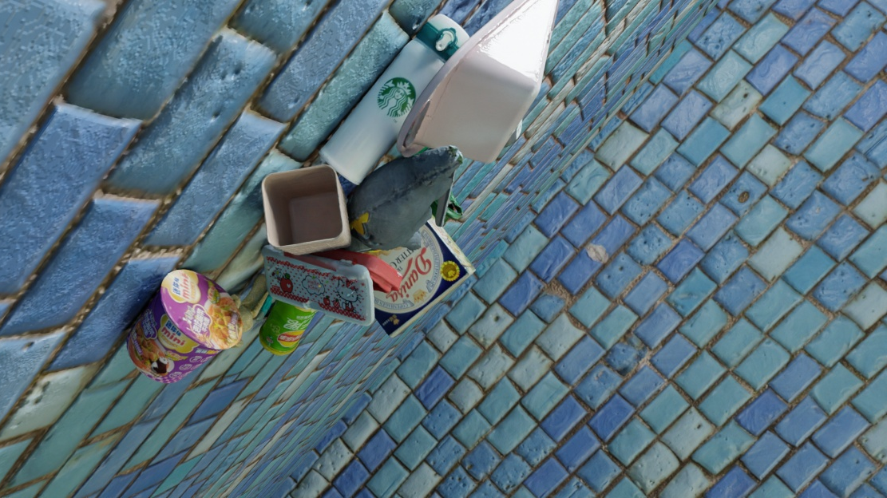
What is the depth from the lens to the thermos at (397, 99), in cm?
89.1
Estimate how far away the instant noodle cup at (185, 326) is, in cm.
85.7
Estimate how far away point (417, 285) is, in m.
1.209
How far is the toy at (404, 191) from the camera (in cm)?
96.8
